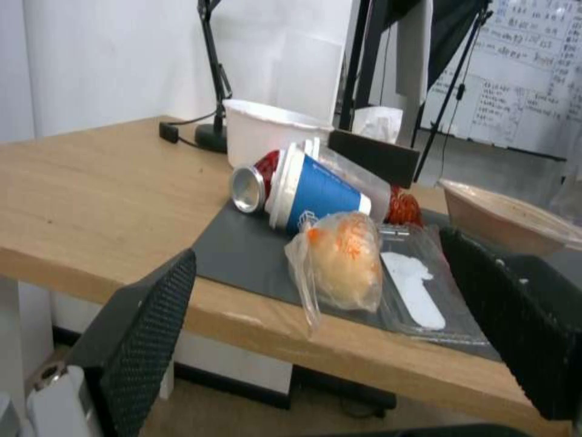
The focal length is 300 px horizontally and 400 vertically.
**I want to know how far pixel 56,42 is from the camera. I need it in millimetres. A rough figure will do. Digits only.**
817

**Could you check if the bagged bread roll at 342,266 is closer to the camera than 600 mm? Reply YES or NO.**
YES

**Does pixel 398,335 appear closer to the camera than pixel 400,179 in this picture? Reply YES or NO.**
YES

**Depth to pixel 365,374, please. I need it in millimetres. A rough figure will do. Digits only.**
229

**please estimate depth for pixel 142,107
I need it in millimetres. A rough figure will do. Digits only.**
845

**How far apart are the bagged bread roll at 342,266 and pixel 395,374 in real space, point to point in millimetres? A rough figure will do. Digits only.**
76

